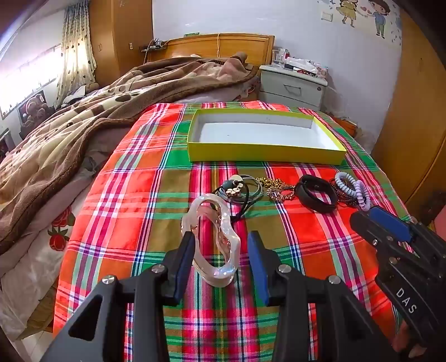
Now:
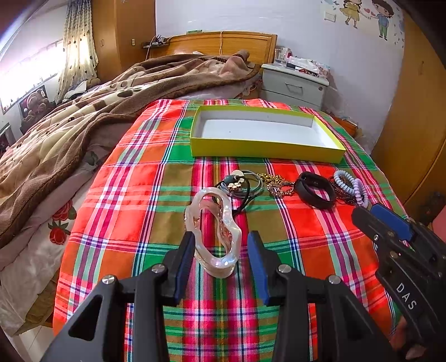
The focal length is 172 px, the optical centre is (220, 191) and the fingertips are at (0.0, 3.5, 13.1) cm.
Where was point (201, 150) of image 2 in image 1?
[198, 155]
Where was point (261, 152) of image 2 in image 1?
[260, 155]
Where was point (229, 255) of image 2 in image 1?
[227, 264]
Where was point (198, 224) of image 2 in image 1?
[196, 232]
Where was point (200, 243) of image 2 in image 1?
[197, 252]
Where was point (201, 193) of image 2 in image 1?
[198, 200]
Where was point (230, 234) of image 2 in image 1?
[228, 242]
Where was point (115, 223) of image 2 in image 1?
[113, 231]
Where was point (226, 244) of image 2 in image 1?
[225, 252]
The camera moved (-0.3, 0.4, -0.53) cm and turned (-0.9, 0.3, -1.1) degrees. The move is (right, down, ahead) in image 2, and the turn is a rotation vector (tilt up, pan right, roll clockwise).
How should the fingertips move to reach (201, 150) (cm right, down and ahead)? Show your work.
In image 1: (198, 155)
Lens distortion: small
With the camera's turn undone = (198, 155) rotated by (0.9, -0.3, 1.1) degrees = (198, 152)
Disparity in x = 198 − 201 = -3 px, too small to triangulate
Depth by eye ≈ 25.7 cm
Right of the camera ≈ -3.0 cm
Down from the camera ≈ -6.3 cm
From the fingertips = (right, down, depth) − fingertips = (-3.0, -6.3, 25.7) − (0.0, 3.5, 13.1) = (-3.0, -9.8, 12.6) cm
Between the fingers? no
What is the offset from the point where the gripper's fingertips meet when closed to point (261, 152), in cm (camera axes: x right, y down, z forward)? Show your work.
In image 1: (260, 155)
Lens distortion: small
With the camera's turn undone = (260, 155) rotated by (0.9, -0.3, 1.1) degrees = (260, 153)
Disparity in x = 260 − 261 = -1 px, too small to triangulate
Depth by eye ≈ 25.8 cm
Right of the camera ≈ 6.3 cm
Down from the camera ≈ -6.1 cm
From the fingertips = (right, down, depth) − fingertips = (6.3, -6.1, 25.8) − (0.0, 3.5, 13.1) = (6.3, -9.6, 12.7) cm
Between the fingers? no
